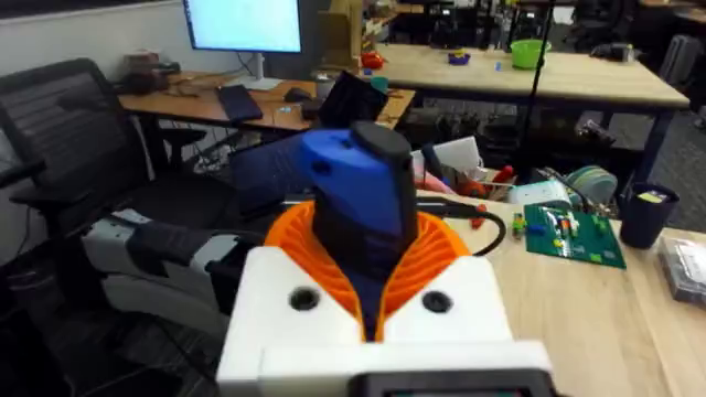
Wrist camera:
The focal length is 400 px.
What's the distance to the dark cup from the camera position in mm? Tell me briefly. Estimated at 704 mm.
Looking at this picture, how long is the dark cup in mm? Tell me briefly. That's around 121 mm.
